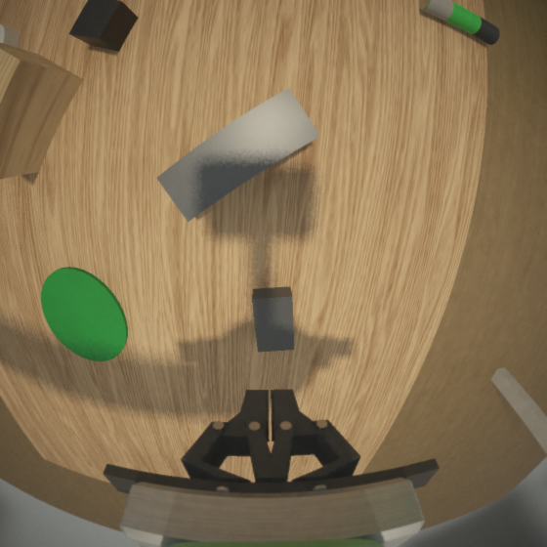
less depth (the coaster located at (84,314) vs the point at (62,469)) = the coaster located at (84,314)
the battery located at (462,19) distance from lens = 0.11 meters
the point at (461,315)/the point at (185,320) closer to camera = the point at (185,320)
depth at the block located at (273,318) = 0.19 meters
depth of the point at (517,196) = 0.82 meters
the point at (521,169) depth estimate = 0.78 meters
